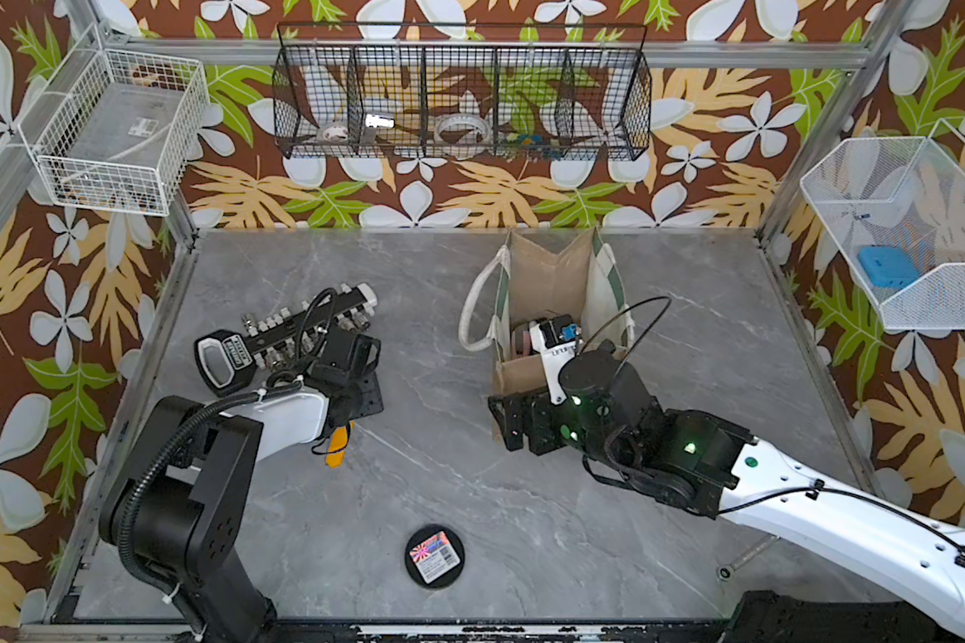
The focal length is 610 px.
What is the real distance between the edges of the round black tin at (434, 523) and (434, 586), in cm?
7.8
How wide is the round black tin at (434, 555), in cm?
8.2
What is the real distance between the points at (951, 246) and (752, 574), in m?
0.511
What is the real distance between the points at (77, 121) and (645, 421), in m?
0.834
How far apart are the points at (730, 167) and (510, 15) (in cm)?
53.3
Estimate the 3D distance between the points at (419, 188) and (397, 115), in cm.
19.9
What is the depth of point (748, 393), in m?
1.009
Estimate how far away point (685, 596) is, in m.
0.811
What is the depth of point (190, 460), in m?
0.531
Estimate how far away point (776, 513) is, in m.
0.486
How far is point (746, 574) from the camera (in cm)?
82.9
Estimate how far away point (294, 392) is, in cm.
66.5
